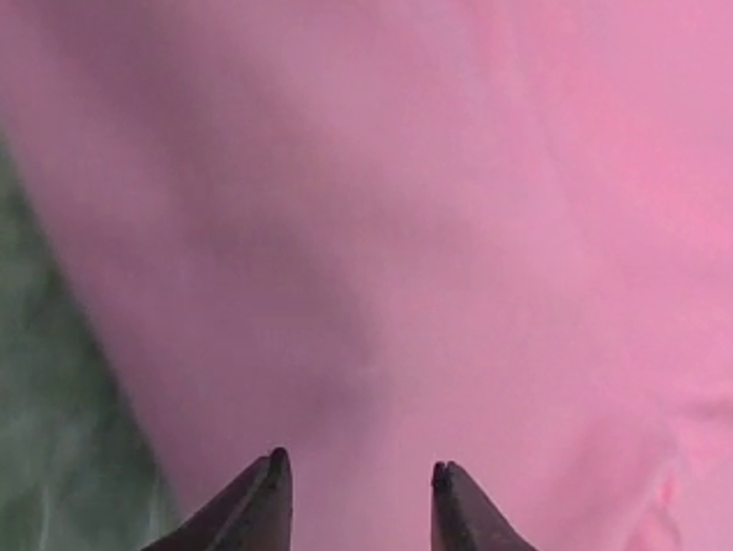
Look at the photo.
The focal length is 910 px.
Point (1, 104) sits six inches from the camera.
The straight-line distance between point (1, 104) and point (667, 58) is six inches.
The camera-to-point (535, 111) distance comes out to eight inches.
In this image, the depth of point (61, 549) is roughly six inches.
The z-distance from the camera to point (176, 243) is seven inches.
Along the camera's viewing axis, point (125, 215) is six inches out.
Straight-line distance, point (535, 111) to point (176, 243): three inches.
